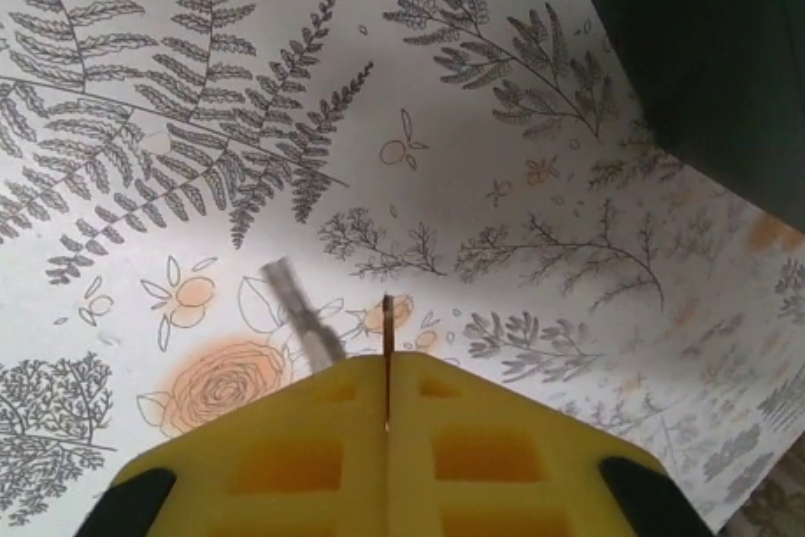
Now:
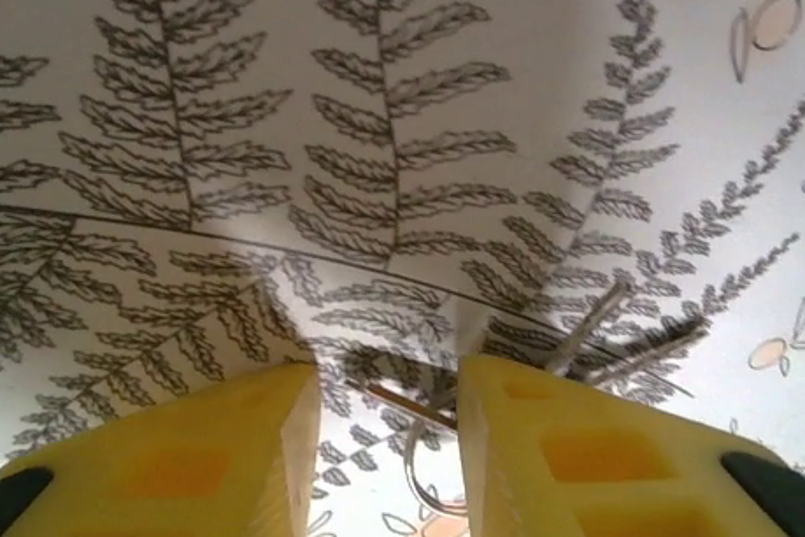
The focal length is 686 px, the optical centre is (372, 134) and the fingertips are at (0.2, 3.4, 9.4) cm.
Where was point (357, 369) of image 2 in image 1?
[86, 163]
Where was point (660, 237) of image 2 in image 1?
[269, 66]
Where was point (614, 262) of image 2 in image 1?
[243, 84]
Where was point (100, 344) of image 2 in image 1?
out of view
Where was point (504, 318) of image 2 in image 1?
[178, 125]
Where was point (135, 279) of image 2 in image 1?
out of view
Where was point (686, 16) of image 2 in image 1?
out of view
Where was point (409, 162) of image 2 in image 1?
[77, 21]
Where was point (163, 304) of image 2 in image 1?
out of view
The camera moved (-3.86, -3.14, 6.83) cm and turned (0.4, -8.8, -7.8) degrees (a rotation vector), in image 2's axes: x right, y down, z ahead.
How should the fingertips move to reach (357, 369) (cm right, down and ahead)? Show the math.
In image 1: (86, 163)
Lens distortion: small
With the camera's turn undone = (86, 163) rotated by (-0.4, 8.8, 7.8) degrees = (201, 136)
Shift in y = 136 - 369 = -233 px
Pixels from centre = 136 - 134 = 2 px
Depth = (focal length · move down - pixels from centre · move ahead) / shift = (686 · (-3.14) - 2 · 6.83) / (-233) = (-2154.04 - 13.66) / (-233) = -2167.7 / (-233) = 9.3 cm
Right of the camera = (x - centre x) · depth / focal length = (357 - 372) · 9.3 / 686 = -0.2 cm
Down from the camera = (y - centre y) · depth / focal length = (369 - 134) · 9.3 / 686 = 3.2 cm
From the fingertips = (right, down, depth) - fingertips = (-0.2, 3.2, 9.3) - (0.2, 3.4, 9.4) = (-0.4, -0.2, -0.1) cm
Between the fingers? yes
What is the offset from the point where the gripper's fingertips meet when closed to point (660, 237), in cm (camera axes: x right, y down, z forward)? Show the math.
In image 1: (269, 66)
Lens distortion: small
With the camera's turn undone = (269, 66) rotated by (-0.4, 8.8, 7.8) degrees = (385, 65)
Shift in x = 385 - 660 = -275 px
Pixels from centre = 385 - 372 = 13 px
Depth = (focal length · move right - pixels from centre · move ahead) / shift = (686 · (-3.86) - 13 · 6.83) / (-275) = (-2647.96 - 88.79) / (-275) = -2736.75 / (-275) = 10.0 cm
Right of the camera = (x - centre x) · depth / focal length = (660 - 372) · 10.0 / 686 = 4.2 cm
Down from the camera = (y - centre y) · depth / focal length = (237 - 134) · 10.0 / 686 = 1.5 cm
From the fingertips = (right, down, depth) - fingertips = (4.2, 1.5, 10.0) - (0.2, 3.4, 9.4) = (4.0, -1.9, 0.6) cm
Between the fingers? maybe
